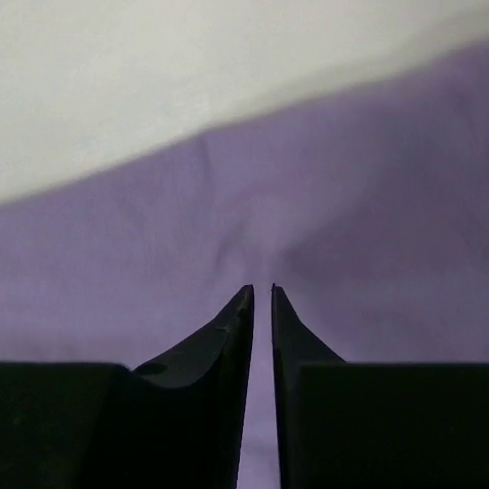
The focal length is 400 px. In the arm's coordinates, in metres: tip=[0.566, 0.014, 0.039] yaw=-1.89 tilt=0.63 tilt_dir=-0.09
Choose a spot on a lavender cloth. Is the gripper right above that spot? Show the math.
Lavender cloth: at (417, 205)
Where the gripper would land: (268, 282)
Gap right in the image ≈ 0.054 m
Gap up in the image ≈ 0.034 m
Image right, in the arm's axes = (cos(yaw), sin(yaw)) = (cos(-1.89), sin(-1.89)) = (-0.314, -0.949)
Image up, in the arm's axes = (-sin(yaw), cos(yaw)) = (0.949, -0.314)
Move = gap right * image right + gap up * image up = 0.054 * (-0.314, -0.949) + 0.034 * (0.949, -0.314) = (0.015, -0.062) m
Goal = tip + move = (0.566, 0.014) + (0.015, -0.062) = (0.581, -0.048) m
Length of the move = sqrt(0.015^2 + (-0.062)^2) = 0.064 m
Lined up (within 0.02 m)? 0.064 >= 0.02, so no
